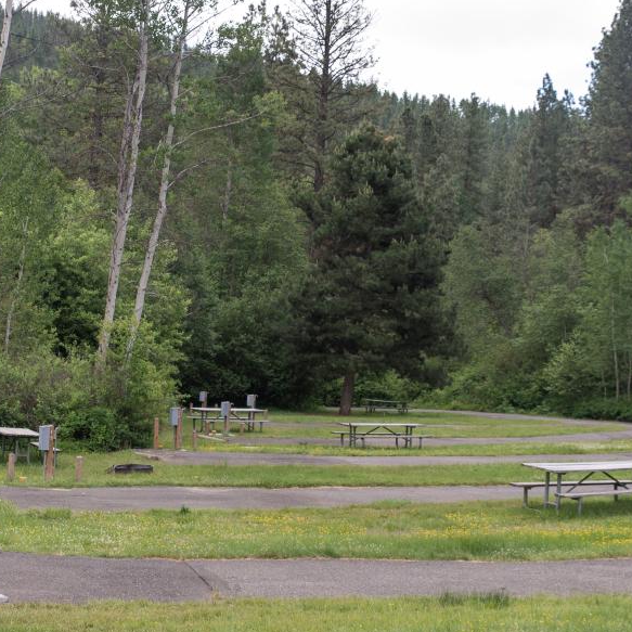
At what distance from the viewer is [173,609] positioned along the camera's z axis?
32.6ft

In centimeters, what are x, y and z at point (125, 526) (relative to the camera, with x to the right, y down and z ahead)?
(-272, 300, 1519)

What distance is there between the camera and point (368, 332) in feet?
154

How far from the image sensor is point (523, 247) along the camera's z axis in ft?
261

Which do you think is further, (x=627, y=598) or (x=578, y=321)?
(x=578, y=321)

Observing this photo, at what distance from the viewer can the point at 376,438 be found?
115ft

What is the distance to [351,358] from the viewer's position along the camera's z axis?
154 feet

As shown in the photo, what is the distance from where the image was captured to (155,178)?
38.3 metres

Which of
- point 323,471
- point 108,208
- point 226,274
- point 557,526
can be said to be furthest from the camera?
point 226,274

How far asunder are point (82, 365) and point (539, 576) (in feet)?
60.2

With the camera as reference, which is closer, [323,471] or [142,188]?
[323,471]

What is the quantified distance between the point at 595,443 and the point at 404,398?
22.3 meters

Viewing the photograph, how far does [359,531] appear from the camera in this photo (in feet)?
52.2

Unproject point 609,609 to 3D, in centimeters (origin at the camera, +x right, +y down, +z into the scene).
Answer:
(277, 278, 1026)

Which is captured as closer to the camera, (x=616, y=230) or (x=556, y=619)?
(x=556, y=619)

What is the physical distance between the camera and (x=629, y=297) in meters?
52.2

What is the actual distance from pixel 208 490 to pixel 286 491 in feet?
4.94

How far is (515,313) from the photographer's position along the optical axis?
70.3 metres

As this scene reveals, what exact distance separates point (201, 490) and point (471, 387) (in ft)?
143

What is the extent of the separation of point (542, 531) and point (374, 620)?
736 cm

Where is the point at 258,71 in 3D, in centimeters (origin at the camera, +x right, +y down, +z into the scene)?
(-195, -828, 3636)

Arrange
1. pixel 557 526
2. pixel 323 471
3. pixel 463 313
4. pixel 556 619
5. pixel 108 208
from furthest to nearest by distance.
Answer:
pixel 463 313, pixel 108 208, pixel 323 471, pixel 557 526, pixel 556 619

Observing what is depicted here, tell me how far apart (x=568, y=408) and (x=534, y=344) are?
6.29m
